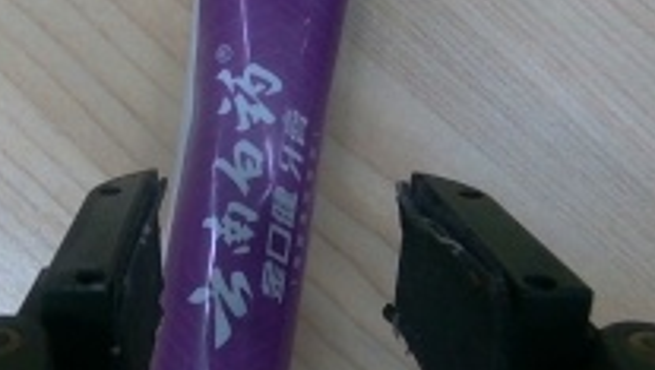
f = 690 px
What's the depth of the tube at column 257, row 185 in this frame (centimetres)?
~13.2cm
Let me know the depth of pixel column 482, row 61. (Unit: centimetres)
~16.9cm
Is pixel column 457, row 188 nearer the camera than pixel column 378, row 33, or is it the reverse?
pixel column 457, row 188
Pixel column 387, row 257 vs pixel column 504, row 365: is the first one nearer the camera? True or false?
false
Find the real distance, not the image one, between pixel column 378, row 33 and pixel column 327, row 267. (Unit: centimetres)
~5.6cm
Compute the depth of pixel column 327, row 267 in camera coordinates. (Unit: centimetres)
~16.3cm
